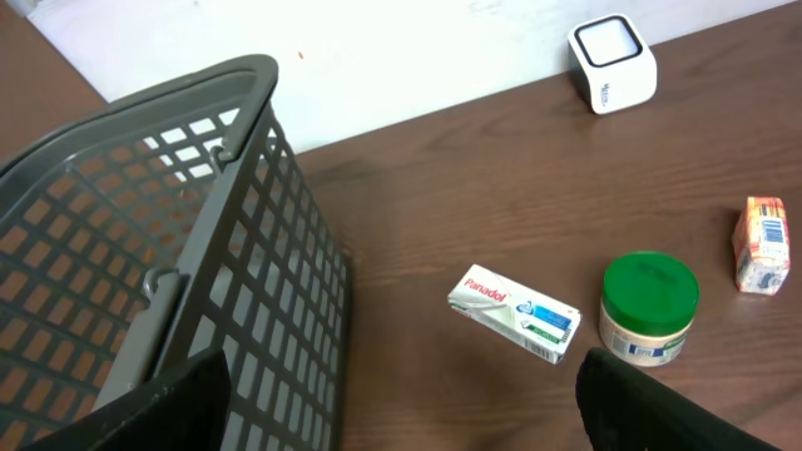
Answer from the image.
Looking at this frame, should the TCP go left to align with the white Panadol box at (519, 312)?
No.
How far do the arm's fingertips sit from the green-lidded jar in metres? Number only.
0.283
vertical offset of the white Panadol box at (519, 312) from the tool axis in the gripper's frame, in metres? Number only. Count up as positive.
-0.173
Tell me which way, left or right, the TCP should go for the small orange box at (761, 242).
right
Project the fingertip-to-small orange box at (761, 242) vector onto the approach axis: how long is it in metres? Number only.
0.229
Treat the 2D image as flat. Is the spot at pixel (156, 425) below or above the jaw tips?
Below.
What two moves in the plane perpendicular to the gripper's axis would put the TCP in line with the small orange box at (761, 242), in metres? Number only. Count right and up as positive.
[0.302, -0.090]
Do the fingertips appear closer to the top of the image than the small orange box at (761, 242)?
No.
